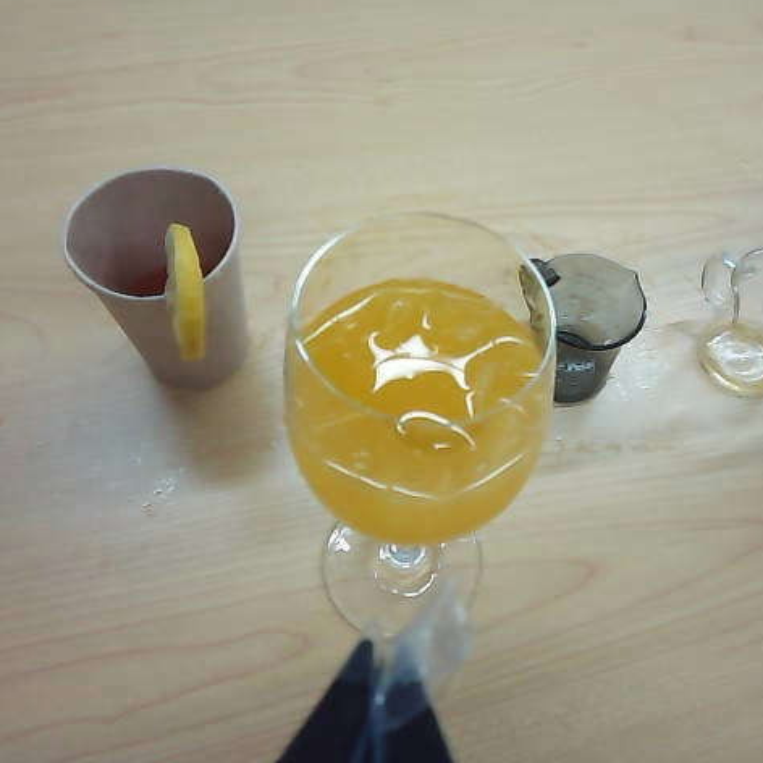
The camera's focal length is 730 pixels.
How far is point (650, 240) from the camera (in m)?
0.46
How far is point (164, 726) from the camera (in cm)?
30.1
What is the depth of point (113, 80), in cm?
49.6
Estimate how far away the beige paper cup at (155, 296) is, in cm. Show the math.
Real size ≈ 10.3 cm
Opposite edges: (146, 168), (162, 380)
Size in the image = √((162 − 146)² + (380 − 168)²) = 213 px
Distance = focal length × real size ÷ size in the image = 730 × 10.3 ÷ 213 = 35.3 cm
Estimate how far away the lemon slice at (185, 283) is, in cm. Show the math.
Real size ≈ 5.1 cm
Opposite edges: (185, 227), (185, 359)
Size in the image = 359 − 227 = 132 px
Distance = focal length × real size ÷ size in the image = 730 × 5.1 ÷ 132 = 28.2 cm
